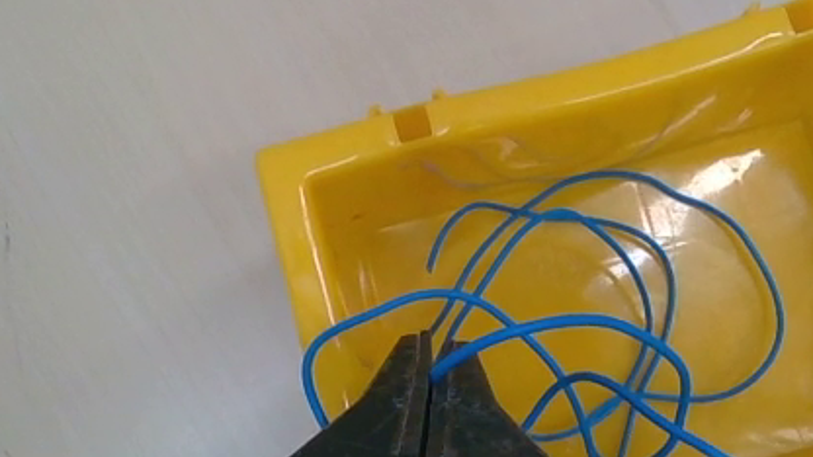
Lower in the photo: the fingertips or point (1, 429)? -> point (1, 429)
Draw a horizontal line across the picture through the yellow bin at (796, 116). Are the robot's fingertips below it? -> yes
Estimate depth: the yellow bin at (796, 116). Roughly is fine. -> 231 mm
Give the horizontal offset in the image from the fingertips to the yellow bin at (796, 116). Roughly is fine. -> 106 mm to the right
